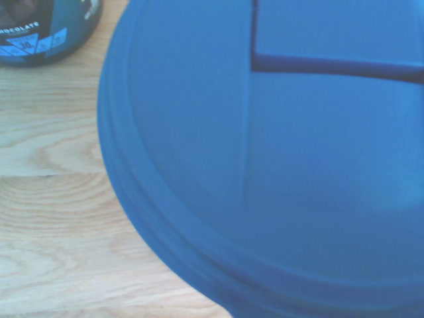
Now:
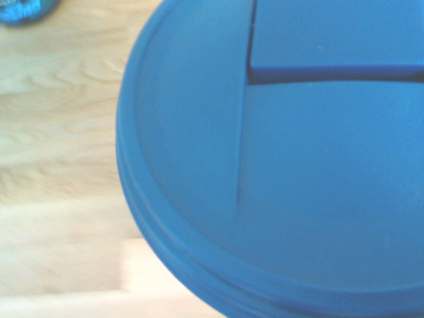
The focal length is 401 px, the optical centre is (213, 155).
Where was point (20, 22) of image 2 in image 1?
[27, 58]
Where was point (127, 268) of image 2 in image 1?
out of view
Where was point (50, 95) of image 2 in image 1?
[80, 186]
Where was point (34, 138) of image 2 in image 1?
[53, 263]
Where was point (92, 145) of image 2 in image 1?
[157, 284]
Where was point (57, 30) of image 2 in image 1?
[89, 77]
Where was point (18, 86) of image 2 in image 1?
[23, 166]
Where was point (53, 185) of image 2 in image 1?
out of view
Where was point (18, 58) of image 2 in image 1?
[22, 117]
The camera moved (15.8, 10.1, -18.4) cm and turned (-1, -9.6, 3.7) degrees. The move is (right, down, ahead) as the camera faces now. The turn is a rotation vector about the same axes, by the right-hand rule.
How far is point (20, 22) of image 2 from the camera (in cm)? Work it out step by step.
In image 1: (27, 58)
Lens distortion: small
Corrected for the turn = (27, 58) rotated by (1, 9.6, -3.7) degrees = (97, 66)
Parallax in x = 97 − 20 = 77 px
Pixels from centre = 97 − 213 = -116 px
Depth = (focal length × move right − pixels from centre × move ahead) ÷ parallax = (401 × 15.8 − (-116) × (-18.4)) ÷ 77 = (6335.8 − 2134.4) ÷ 77 = 4201.4 ÷ 77 = 54.6 cm
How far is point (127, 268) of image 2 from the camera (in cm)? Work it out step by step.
In image 1: out of view, so can't triangulate
Estimated depth ≈ 41.6 cm
